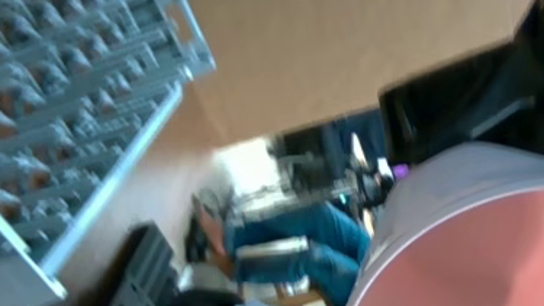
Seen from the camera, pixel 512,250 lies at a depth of 5in.
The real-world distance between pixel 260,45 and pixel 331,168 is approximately 94in.
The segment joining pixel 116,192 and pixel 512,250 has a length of 22in.
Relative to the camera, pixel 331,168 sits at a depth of 126in.
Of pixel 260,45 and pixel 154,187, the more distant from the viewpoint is pixel 260,45.
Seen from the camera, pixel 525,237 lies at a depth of 5in.
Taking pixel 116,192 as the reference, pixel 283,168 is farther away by 112in.
